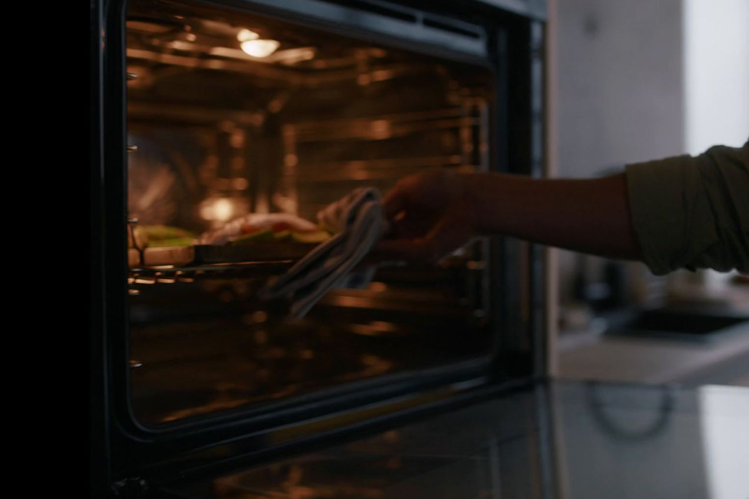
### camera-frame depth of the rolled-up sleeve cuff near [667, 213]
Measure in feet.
Looks like 4.7 ft.

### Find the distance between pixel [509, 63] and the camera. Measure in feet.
Around 5.9 ft.

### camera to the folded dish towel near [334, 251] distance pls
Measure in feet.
Approximately 4.8 ft.

